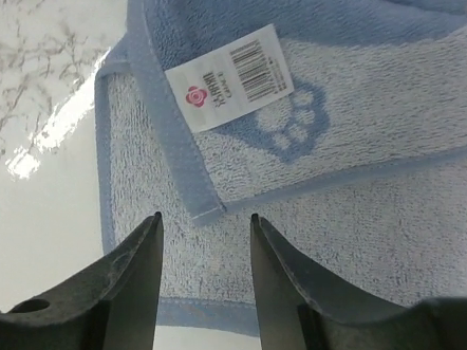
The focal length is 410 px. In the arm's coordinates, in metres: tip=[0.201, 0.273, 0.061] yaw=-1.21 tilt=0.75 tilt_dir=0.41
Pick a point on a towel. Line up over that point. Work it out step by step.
Towel: pixel (373, 195)
Going straight down, the gripper lands at: (210, 200)
Gap right in the picture ≈ 0.078 m
Gap up in the picture ≈ 0.003 m
Picture right, in the arm's axes = (cos(yaw), sin(yaw)) = (cos(-1.21), sin(-1.21)) = (0.353, -0.936)
Picture up, in the arm's axes = (-sin(yaw), cos(yaw)) = (0.936, 0.353)
Move = gap right × picture right + gap up × picture up = 0.078 × (0.353, -0.936) + 0.003 × (0.936, 0.353) = (0.030, -0.072) m
Target = tip + move = (0.201, 0.273) + (0.030, -0.072) = (0.231, 0.201) m
Distance to move = √(0.030² + (-0.072)²) = 0.078 m
Lined up before the move (within 0.02 m)? 0.078 ≥ 0.02, so no
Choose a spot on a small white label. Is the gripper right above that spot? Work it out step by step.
Small white label: pixel (241, 76)
Going straight down, the gripper lands at: (210, 200)
Gap right in the picture ≈ 0.014 m
Gap up in the picture ≈ 0.058 m
Picture right, in the arm's axes = (cos(yaw), sin(yaw)) = (cos(-1.21), sin(-1.21)) = (0.353, -0.936)
Picture up, in the arm's axes = (-sin(yaw), cos(yaw)) = (0.936, 0.353)
Move = gap right × picture right + gap up × picture up = 0.014 × (0.353, -0.936) + 0.058 × (0.936, 0.353) = (0.059, 0.007) m
Target = tip + move = (0.201, 0.273) + (0.059, 0.007) = (0.260, 0.280) m
Distance to move = √(0.059² + 0.007²) = 0.059 m
Lined up (within 0.02 m)? 0.059 ≥ 0.02, so no
